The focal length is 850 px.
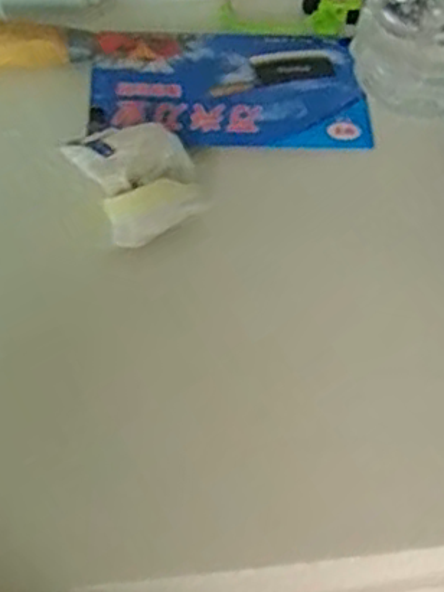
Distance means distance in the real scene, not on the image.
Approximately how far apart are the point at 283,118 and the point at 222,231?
3.35 inches

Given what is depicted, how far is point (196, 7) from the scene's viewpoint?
23.80 inches

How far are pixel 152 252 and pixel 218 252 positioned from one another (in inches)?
1.56

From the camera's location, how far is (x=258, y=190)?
524 mm

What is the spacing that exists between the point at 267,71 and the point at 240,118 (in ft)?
0.143

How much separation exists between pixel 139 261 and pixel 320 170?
0.127 meters

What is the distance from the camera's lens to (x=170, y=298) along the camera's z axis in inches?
20.43

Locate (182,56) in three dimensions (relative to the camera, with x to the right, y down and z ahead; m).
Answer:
(-0.027, -0.159, 0.554)

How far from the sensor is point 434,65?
0.503 meters

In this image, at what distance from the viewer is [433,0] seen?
460 millimetres

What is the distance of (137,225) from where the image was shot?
48.7cm

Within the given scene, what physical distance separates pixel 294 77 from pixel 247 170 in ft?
0.254

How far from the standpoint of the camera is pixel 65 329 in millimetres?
526

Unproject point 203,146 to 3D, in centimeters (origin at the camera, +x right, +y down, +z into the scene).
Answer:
(-1.1, -9.5, 53.3)

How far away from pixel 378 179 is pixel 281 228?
7.0 cm

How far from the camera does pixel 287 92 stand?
54.3cm

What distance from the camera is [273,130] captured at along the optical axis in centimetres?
53.3

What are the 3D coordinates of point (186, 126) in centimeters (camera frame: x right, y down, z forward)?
(-2.2, -10.7, 53.0)
